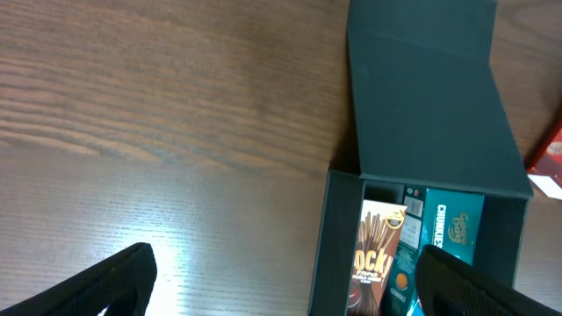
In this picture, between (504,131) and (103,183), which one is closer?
(103,183)

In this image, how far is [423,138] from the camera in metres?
0.28

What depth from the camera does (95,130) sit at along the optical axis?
0.28 meters

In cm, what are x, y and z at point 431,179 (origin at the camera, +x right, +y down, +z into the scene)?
(13.7, 1.9, 26.3)

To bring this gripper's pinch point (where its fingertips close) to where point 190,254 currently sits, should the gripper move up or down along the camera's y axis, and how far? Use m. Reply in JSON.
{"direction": "down", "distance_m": 0.071}

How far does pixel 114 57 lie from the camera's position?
0.28m

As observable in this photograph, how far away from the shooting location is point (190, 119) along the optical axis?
29.9cm

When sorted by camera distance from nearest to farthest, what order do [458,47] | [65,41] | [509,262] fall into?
1. [65,41]
2. [509,262]
3. [458,47]

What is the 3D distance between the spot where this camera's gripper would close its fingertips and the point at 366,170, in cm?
17.5

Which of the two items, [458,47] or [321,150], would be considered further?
[458,47]

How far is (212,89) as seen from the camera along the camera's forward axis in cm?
30.1

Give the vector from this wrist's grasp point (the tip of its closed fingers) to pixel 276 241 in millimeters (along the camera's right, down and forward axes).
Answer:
(-7, 62, 231)

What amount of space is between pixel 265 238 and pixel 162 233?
11.1 cm

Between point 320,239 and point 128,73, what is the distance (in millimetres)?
273

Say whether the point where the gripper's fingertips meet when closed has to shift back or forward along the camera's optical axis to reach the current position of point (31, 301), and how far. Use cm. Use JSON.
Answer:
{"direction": "back", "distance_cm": 3.7}

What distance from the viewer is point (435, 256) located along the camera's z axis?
0.08 metres

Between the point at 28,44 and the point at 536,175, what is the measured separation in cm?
61.2

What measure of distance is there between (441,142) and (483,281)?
24.9 centimetres

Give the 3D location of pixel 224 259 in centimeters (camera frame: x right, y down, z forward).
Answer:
(-6.5, 11.2, 31.5)

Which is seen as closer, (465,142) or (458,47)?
(465,142)

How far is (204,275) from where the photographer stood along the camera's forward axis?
1.022 ft

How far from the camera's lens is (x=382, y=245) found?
1.028 feet

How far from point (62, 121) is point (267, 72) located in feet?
0.68

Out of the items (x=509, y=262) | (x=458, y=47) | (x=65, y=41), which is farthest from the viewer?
(x=458, y=47)

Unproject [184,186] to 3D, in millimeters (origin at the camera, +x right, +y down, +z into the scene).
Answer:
(-104, 30, 302)

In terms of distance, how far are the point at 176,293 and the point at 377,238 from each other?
0.744 ft

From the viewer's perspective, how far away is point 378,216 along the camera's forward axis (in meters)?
0.31
